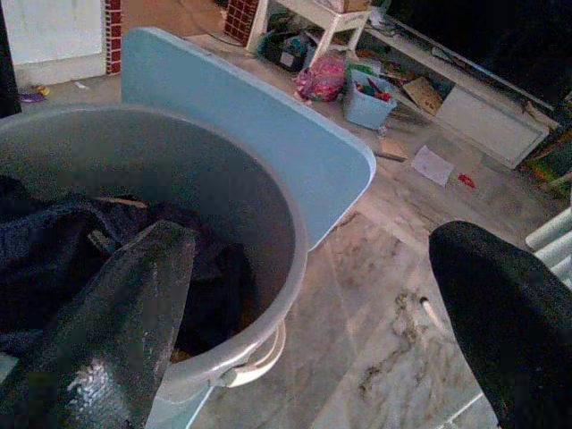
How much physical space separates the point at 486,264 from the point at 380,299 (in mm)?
1089

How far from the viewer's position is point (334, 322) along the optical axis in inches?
39.22

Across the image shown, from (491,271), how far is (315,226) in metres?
0.40

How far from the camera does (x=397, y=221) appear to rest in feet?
4.58

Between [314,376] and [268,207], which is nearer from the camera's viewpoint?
[268,207]

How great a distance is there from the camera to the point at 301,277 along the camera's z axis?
322mm

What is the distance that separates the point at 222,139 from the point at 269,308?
0.774ft

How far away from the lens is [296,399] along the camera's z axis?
0.82 m

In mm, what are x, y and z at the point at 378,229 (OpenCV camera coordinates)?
(335, 71, 1328)

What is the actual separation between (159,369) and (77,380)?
0.03 meters

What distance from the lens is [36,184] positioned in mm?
393

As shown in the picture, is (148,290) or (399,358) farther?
(399,358)

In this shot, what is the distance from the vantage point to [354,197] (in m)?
0.43

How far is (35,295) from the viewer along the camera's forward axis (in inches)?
10.80

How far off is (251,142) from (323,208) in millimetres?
122

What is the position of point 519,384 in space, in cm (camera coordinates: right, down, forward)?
(4.4, 3.3, 6.9)

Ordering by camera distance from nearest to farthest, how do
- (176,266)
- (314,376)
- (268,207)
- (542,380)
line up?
(542,380) → (176,266) → (268,207) → (314,376)

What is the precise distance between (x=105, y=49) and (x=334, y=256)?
111.2 centimetres

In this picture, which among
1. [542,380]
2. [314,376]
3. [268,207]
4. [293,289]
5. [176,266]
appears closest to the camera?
[542,380]

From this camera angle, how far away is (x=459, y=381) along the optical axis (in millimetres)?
1001

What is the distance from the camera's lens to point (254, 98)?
429 millimetres

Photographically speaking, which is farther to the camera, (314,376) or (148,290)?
(314,376)

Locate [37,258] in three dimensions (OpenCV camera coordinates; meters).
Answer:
(-0.196, 0.039, 0.286)
